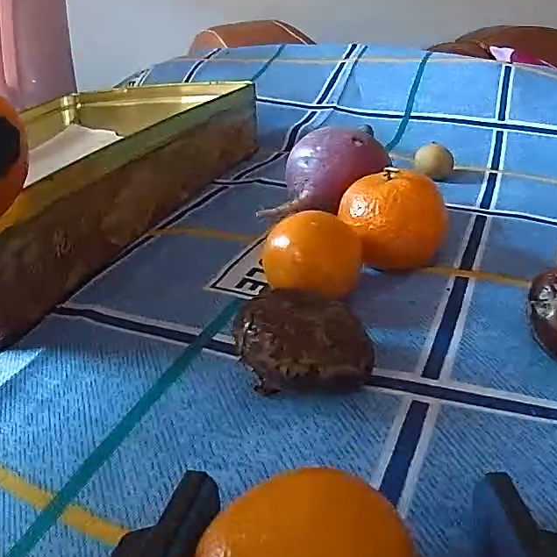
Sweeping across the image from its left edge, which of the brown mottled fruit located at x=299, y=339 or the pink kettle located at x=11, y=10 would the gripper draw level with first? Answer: The pink kettle
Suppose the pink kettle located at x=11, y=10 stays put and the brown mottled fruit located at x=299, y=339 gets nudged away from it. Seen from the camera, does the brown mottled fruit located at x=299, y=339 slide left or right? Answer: Right
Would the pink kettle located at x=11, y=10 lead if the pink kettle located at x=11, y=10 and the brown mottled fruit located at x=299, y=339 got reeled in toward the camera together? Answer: No
